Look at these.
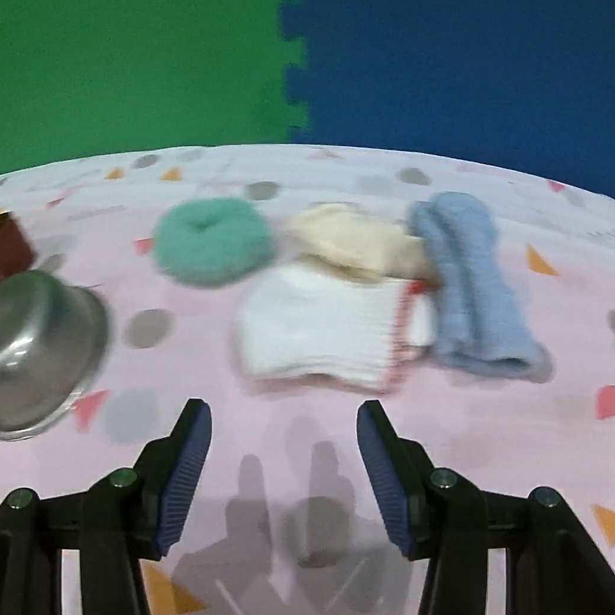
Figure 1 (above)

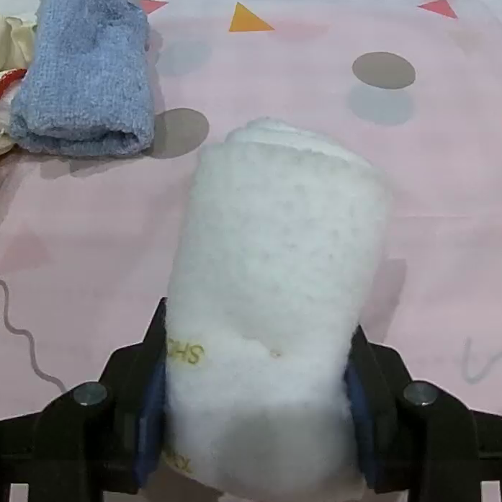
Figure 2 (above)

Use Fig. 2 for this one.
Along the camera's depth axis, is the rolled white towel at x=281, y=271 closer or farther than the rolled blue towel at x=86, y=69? Closer
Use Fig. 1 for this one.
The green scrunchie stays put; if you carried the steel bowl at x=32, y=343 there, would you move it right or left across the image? Right
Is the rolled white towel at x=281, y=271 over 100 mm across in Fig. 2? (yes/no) No
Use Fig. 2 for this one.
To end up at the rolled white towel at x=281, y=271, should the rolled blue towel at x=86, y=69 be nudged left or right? Right
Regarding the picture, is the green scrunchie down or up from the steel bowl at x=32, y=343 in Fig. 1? Up
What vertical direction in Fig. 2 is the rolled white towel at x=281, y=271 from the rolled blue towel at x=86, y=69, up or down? Down
